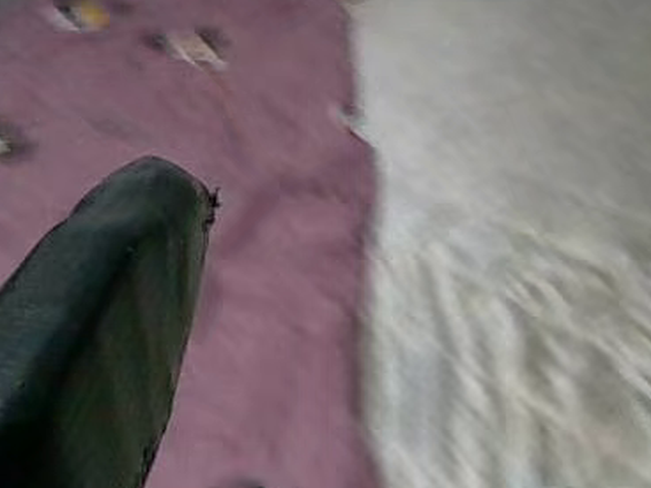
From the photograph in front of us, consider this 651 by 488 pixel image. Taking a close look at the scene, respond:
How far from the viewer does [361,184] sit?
794 millimetres

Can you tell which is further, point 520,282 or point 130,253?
point 520,282

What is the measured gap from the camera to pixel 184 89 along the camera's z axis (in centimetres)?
98.3

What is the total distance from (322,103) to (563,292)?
1.372ft

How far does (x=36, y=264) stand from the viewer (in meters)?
0.073

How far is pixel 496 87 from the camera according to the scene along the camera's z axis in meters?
0.978

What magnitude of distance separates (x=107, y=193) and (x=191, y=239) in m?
0.013

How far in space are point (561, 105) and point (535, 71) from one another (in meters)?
0.111

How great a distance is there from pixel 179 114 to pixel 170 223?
0.880m

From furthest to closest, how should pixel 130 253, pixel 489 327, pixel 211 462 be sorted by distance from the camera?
1. pixel 489 327
2. pixel 211 462
3. pixel 130 253

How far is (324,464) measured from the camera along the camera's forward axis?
0.502m

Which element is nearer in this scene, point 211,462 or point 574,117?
point 211,462

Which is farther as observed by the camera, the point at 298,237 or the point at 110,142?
the point at 110,142

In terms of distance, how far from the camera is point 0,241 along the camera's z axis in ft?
2.505

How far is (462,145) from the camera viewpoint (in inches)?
33.93

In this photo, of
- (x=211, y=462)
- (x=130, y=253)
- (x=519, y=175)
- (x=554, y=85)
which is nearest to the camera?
(x=130, y=253)

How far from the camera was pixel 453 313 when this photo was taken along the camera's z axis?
645 mm

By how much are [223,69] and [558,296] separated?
1.972ft

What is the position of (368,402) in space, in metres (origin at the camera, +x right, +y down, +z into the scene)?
(0.035, 0.122, 0.578)

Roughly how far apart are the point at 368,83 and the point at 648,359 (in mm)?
578

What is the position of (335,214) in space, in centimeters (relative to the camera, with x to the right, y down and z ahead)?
(1.1, -3.1, 74.0)

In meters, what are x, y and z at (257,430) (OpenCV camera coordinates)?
(-0.047, 0.131, 0.534)

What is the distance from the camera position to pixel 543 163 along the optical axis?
82.0 centimetres
